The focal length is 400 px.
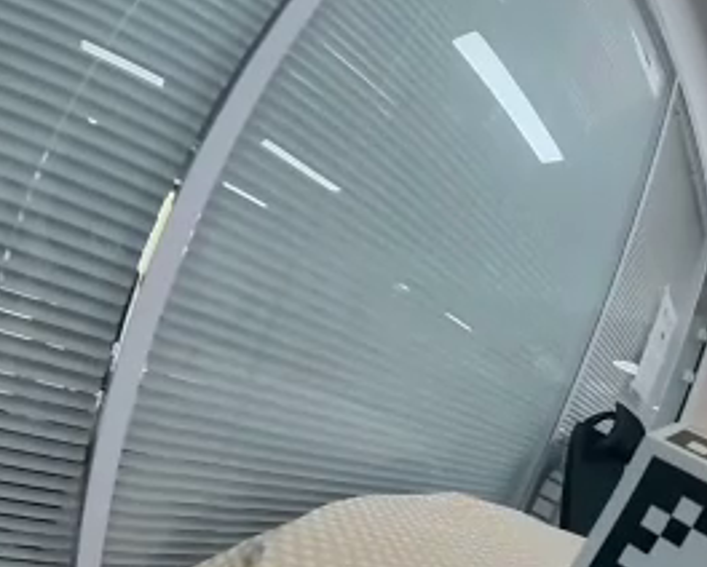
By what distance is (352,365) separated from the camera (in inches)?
25.72

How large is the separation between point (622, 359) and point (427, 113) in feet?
3.802

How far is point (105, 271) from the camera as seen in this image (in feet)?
1.508

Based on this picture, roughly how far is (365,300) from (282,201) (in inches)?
7.78

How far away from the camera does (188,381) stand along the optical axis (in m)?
0.516

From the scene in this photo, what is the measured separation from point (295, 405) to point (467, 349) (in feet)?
1.257

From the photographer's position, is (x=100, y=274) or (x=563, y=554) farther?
(x=563, y=554)

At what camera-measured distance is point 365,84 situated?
2.044ft

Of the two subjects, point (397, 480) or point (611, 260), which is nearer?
point (397, 480)

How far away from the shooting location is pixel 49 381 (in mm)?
424

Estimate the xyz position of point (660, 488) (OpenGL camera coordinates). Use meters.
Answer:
(0.109, -0.066, -0.105)

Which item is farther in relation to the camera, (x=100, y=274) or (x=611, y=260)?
(x=611, y=260)

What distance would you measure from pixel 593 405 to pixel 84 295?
1385mm

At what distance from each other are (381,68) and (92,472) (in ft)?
2.262

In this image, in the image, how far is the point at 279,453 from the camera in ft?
1.939

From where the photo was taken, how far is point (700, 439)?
0.378ft

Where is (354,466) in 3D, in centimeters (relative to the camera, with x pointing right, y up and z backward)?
(-0.4, -32.2, -66.8)

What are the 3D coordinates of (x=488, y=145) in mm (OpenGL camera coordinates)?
(246, 272, -771)

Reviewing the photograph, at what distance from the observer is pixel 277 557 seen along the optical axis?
0.296 m

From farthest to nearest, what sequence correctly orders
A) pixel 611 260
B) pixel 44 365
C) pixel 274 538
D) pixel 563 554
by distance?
1. pixel 611 260
2. pixel 563 554
3. pixel 44 365
4. pixel 274 538

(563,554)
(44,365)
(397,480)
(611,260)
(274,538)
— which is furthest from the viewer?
(611,260)

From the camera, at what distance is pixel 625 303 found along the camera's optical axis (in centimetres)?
120.3

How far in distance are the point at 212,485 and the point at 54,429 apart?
230 millimetres
